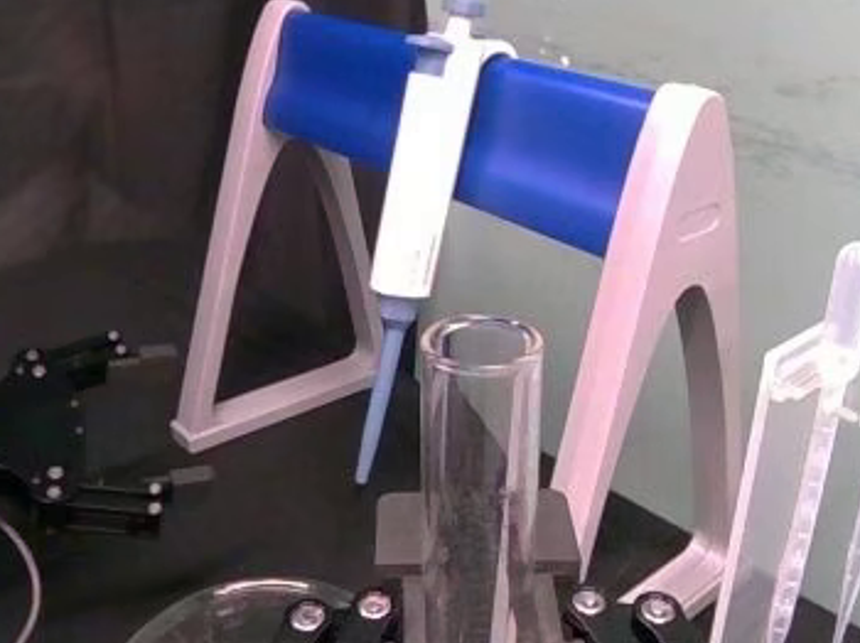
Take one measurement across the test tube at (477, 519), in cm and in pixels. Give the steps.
Actual span ≈ 1.6 cm
Edges: (423, 519), (534, 519)
Span in the image = 534 − 423 = 111 px
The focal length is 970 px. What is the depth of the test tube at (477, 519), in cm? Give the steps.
Distance from the camera = focal length × actual span / span in the image = 970 × 1.6 / 111 = 14.0 cm
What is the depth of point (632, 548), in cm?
53.3
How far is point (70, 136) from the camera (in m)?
0.858
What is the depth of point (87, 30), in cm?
83.0
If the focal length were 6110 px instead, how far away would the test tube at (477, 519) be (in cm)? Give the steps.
Distance from the camera = focal length × actual span / span in the image = 6110 × 1.6 / 111 = 88.1 cm
